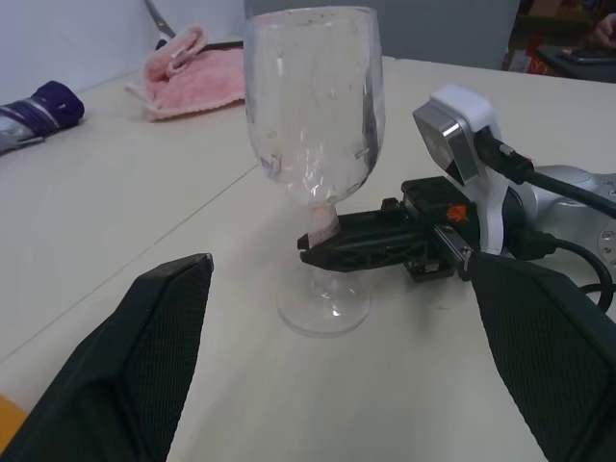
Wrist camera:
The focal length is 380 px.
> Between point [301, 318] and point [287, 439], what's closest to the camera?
point [287, 439]
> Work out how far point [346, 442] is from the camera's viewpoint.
about 0.184 m
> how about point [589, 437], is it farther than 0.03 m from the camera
yes
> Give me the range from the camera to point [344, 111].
about 0.161 m
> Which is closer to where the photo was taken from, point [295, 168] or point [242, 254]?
point [295, 168]
